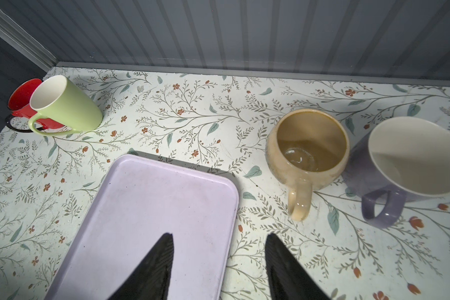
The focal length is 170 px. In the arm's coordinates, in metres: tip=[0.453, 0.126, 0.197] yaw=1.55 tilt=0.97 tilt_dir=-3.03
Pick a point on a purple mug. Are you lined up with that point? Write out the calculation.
Purple mug: pixel (409, 160)
Spot straight below the gripper: (240, 241)
Gap right in the picture ~ 0.237 m
Gap up in the picture ~ 0.089 m
Picture right, in the arm's axes = (cos(yaw), sin(yaw)) = (cos(1.55), sin(1.55)) = (0.021, 1.000)
Picture up, in the arm's axes = (-sin(yaw), cos(yaw)) = (-1.000, 0.021)
Move = gap right * picture right + gap up * picture up = 0.237 * (0.021, 1.000) + 0.089 * (-1.000, 0.021) = (-0.084, 0.239) m
Target = tip + move = (0.453, 0.126) + (-0.084, 0.239) = (0.369, 0.365) m
Length of the move = sqrt((-0.084)**2 + 0.239**2) = 0.253 m
Lined up (within 0.02 m)? 0.253 >= 0.02, so no
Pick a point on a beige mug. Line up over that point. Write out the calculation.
Beige mug: pixel (307, 145)
Spot straight below the gripper: (240, 241)
Gap right in the picture ~ 0.119 m
Gap up in the picture ~ 0.128 m
Picture right, in the arm's axes = (cos(yaw), sin(yaw)) = (cos(1.55), sin(1.55)) = (0.021, 1.000)
Picture up, in the arm's axes = (-sin(yaw), cos(yaw)) = (-1.000, 0.021)
Move = gap right * picture right + gap up * picture up = 0.119 * (0.021, 1.000) + 0.128 * (-1.000, 0.021) = (-0.126, 0.122) m
Target = tip + move = (0.453, 0.126) + (-0.126, 0.122) = (0.327, 0.248) m
Length of the move = sqrt((-0.126)**2 + 0.122**2) = 0.175 m
Lined up to begin with (within 0.02 m)? 0.175 >= 0.02, so no
